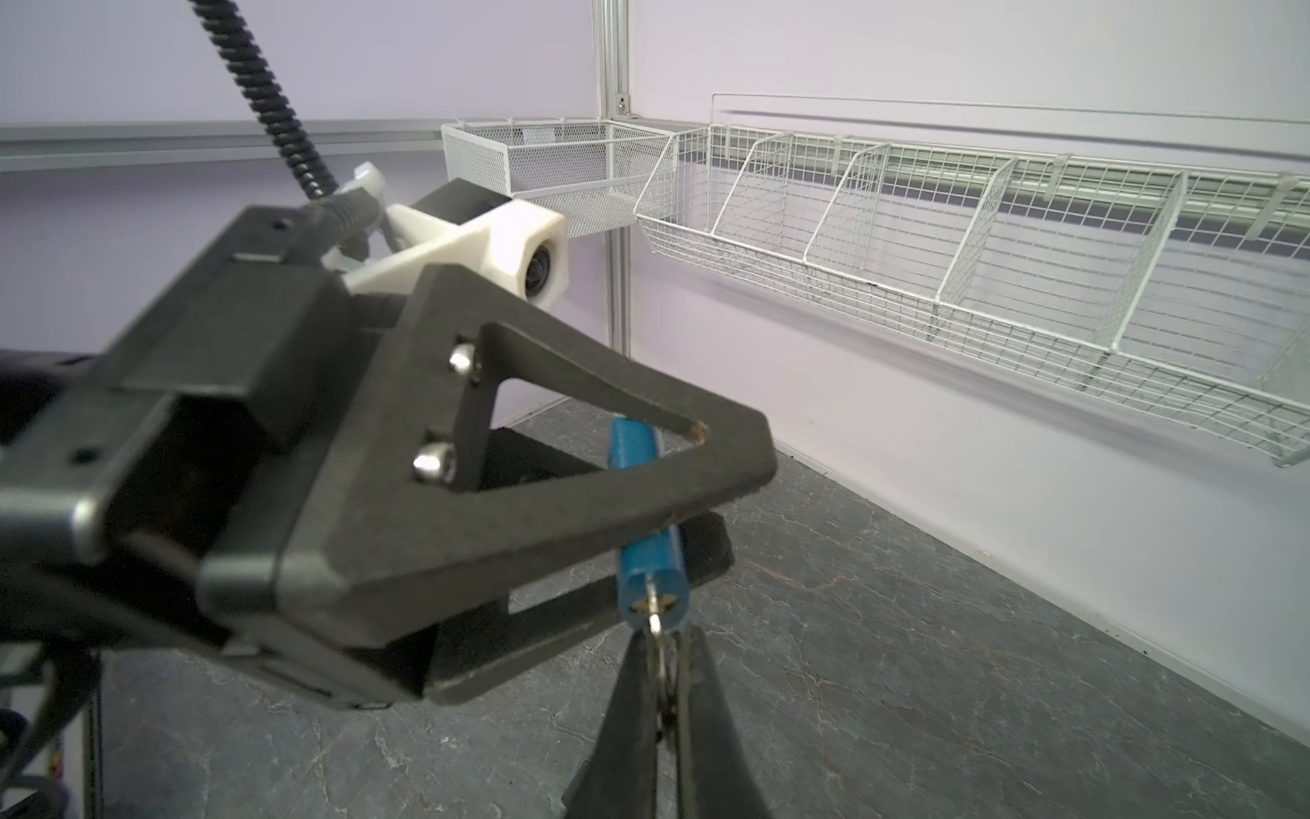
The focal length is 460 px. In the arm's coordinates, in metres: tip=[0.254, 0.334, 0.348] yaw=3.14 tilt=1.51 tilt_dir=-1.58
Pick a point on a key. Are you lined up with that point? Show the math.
Key: pixel (653, 615)
Where the gripper would land if lowered straight down: (657, 656)
Error right in the image ≈ -0.001 m
Error up in the image ≈ 0.002 m
Image right, in the arm's axes = (cos(yaw), sin(yaw)) = (cos(3.14), sin(3.14)) = (-1.000, 0.002)
Image up, in the arm's axes = (-sin(yaw), cos(yaw)) = (-0.002, -1.000)
Move = error right × image right + error up × image up = -0.001 × (-1.000, 0.002) + 0.002 × (-0.002, -1.000) = (0.001, -0.002) m
New position = tip + move = (0.254, 0.334) + (0.001, -0.002) = (0.255, 0.332) m
Length of the move = √(0.001² + (-0.002)²) = 0.002 m
Lined up (within 0.02 m)? 0.002 < 0.02, so yes
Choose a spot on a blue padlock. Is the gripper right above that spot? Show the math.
Blue padlock: pixel (649, 567)
Where the gripper would land if lowered straight down: (657, 656)
Error right in the image ≈ -0.002 m
Error up in the image ≈ 0.006 m
Image right, in the arm's axes = (cos(yaw), sin(yaw)) = (cos(3.14), sin(3.14)) = (-1.000, 0.002)
Image up, in the arm's axes = (-sin(yaw), cos(yaw)) = (-0.002, -1.000)
Move = error right × image right + error up × image up = -0.002 × (-1.000, 0.002) + 0.006 × (-0.002, -1.000) = (0.002, -0.006) m
New position = tip + move = (0.254, 0.334) + (0.002, -0.006) = (0.256, 0.328) m
Length of the move = √(0.002² + (-0.006)²) = 0.006 m
Lined up (within 0.02 m)? 0.006 < 0.02, so yes
